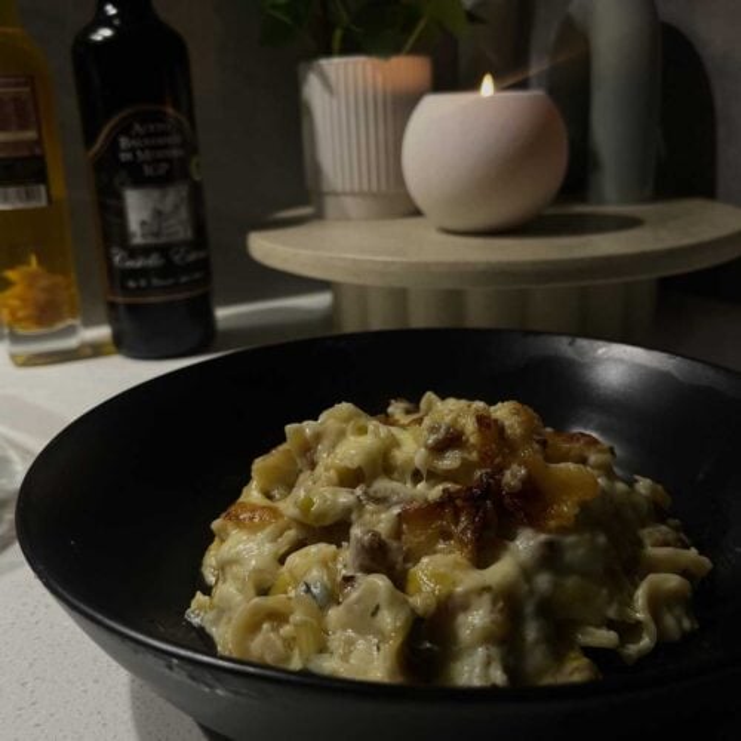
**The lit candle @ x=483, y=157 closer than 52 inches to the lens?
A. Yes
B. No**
A

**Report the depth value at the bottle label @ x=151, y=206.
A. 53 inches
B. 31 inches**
B

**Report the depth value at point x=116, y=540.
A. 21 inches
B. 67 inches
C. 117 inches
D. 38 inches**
A

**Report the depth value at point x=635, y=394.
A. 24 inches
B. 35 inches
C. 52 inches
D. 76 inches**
A

